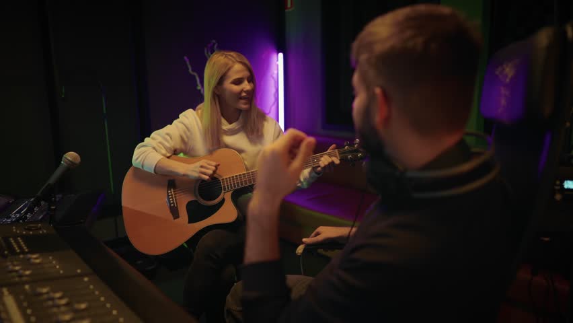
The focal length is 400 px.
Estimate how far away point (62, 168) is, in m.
1.58
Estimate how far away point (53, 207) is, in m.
1.55
